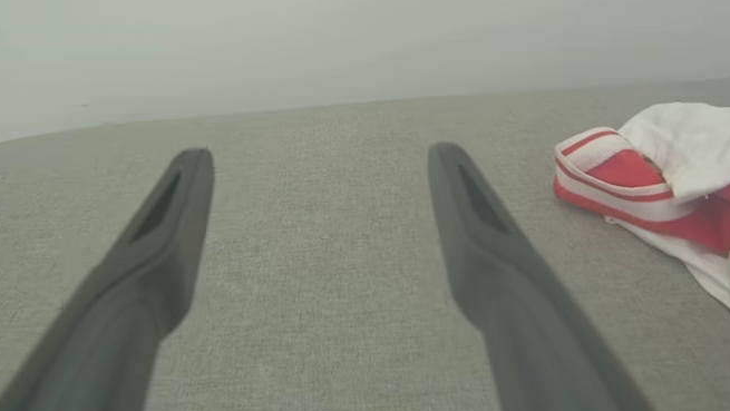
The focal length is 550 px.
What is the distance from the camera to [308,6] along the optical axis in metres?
0.626

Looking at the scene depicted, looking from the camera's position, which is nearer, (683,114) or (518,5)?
(683,114)

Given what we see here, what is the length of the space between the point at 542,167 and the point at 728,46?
0.476m

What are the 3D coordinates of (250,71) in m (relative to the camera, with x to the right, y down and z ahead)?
(-0.150, -0.172, 0.680)

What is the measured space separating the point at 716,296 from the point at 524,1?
1.499ft

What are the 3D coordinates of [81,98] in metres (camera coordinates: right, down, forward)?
(-0.384, -0.143, 0.704)

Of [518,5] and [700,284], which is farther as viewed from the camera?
[518,5]

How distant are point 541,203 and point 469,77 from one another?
384 millimetres

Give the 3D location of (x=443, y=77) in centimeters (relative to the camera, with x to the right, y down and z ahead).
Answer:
(9.7, -16.3, 68.2)

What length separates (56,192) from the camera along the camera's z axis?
0.397 meters

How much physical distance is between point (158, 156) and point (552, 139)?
304mm

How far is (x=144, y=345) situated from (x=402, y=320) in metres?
0.206

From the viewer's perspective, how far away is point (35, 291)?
30.9 cm

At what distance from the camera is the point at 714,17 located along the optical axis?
2.095 ft

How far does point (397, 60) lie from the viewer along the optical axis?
669 mm

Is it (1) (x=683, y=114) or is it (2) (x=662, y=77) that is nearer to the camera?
(1) (x=683, y=114)

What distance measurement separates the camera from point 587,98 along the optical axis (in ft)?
1.510

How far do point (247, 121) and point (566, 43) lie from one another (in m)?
0.415

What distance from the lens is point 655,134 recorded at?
31.3 cm

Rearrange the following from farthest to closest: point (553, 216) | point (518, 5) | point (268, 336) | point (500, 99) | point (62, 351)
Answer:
point (518, 5) > point (500, 99) > point (553, 216) > point (268, 336) > point (62, 351)

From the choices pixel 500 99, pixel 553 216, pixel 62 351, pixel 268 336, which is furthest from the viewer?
pixel 500 99

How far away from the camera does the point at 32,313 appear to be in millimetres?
295

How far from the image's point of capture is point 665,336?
25.6 cm
